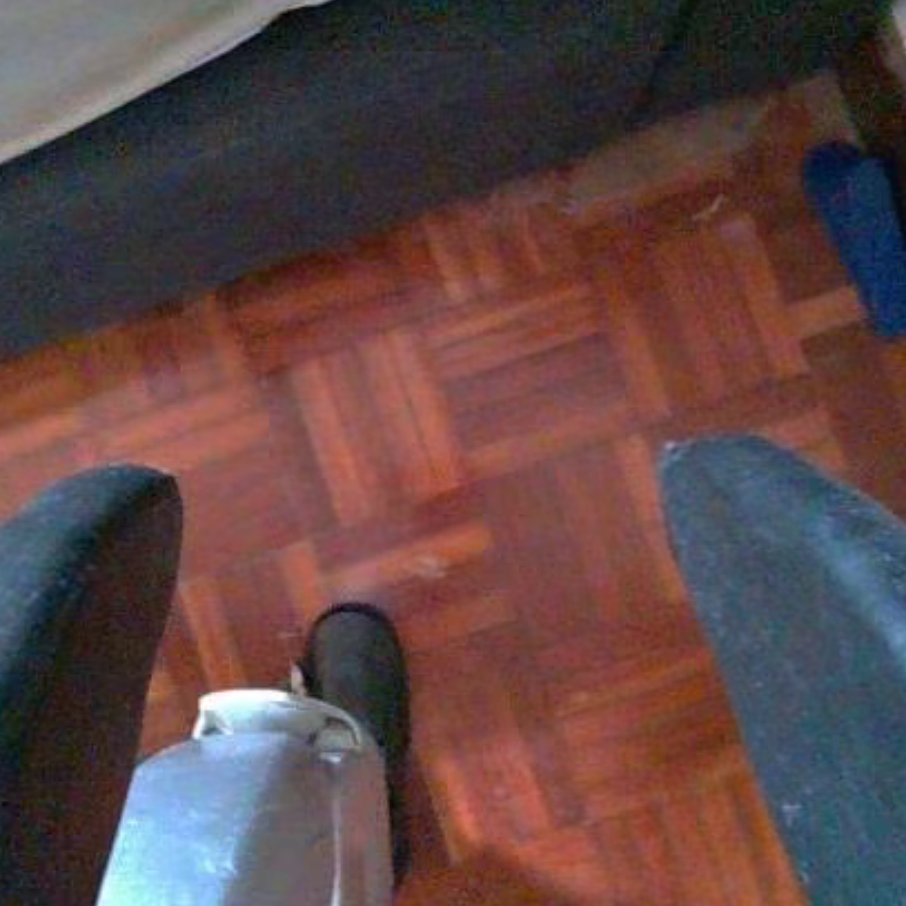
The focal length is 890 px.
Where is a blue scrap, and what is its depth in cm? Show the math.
Pixel: (862, 237)
Endpoints: (834, 142), (893, 339)
Size in the image = √((893 − 834)² + (339 − 142)²) = 206 px
Actual size ≈ 15.5 cm
Distance from the camera = focal length × actual size / size in the image = 890 × 15.5 / 206 = 67.0 cm
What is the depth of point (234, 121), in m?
0.433
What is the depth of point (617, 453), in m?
0.665
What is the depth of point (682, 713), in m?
0.652
